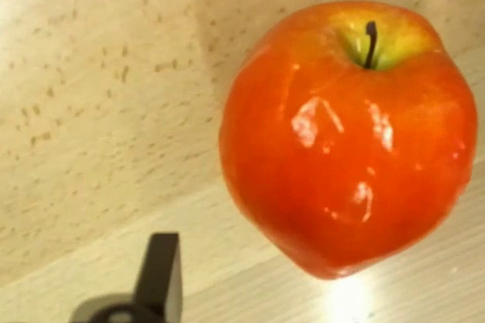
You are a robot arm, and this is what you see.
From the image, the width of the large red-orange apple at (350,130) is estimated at 7.6 cm.
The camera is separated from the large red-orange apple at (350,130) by 16.1 cm.
